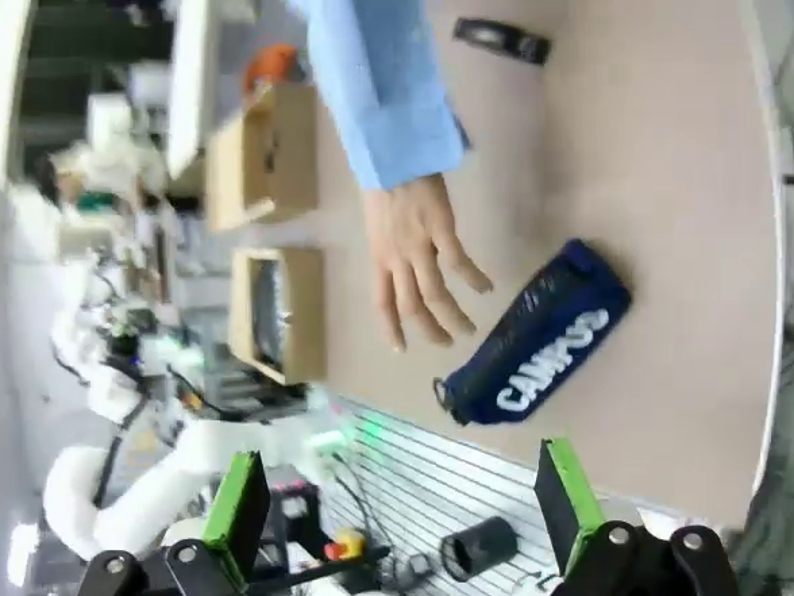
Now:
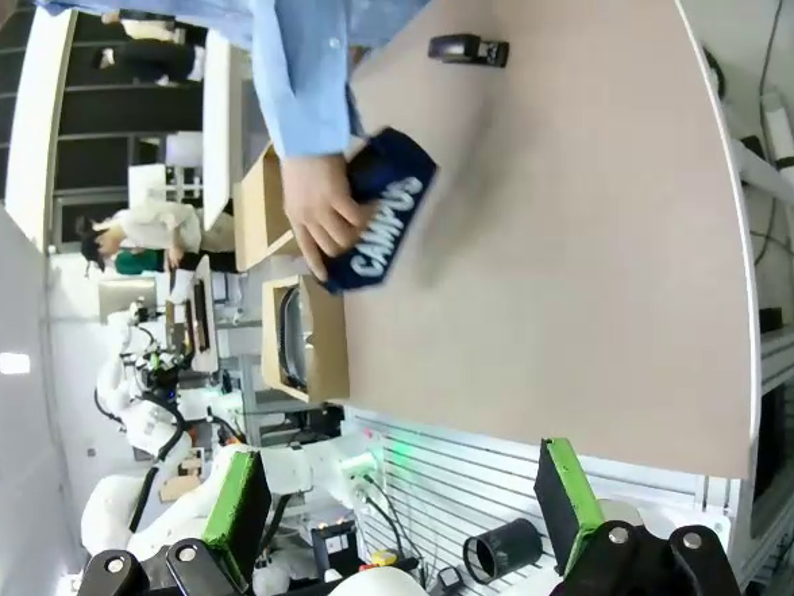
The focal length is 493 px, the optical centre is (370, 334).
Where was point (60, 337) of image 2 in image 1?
[16, 279]
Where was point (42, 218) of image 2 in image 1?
[2, 151]
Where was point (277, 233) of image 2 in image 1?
[253, 197]
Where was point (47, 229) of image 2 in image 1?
[7, 162]
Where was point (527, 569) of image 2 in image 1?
[504, 568]
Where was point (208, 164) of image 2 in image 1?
[178, 110]
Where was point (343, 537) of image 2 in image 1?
[300, 500]
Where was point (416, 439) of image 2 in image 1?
[390, 423]
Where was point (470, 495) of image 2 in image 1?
[443, 485]
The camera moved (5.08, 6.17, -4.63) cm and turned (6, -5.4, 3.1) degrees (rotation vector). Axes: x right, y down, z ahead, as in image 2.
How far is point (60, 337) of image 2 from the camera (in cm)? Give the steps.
Same point in image 1: (16, 279)
Lens distortion: too large to triangulate
Depth by eye ≈ 547.4 cm
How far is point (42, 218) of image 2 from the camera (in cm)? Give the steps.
Same point in image 1: (2, 151)
Lens distortion: too large to triangulate
Depth by eye ≈ 527.5 cm
